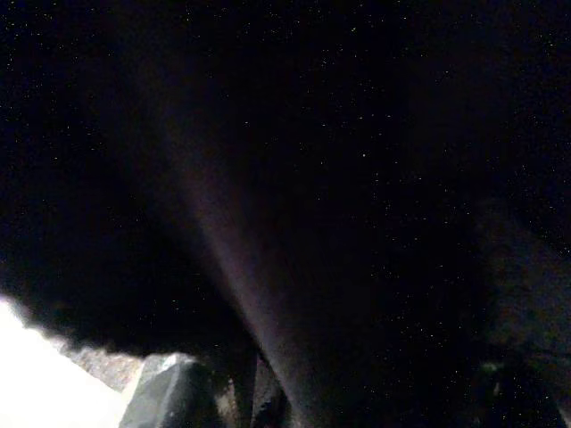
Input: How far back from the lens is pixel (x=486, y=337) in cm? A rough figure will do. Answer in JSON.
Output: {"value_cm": 6}
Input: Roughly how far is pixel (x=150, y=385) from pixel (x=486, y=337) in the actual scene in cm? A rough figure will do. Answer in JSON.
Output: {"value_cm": 6}
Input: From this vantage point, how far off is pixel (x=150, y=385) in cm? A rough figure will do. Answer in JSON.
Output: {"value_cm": 5}
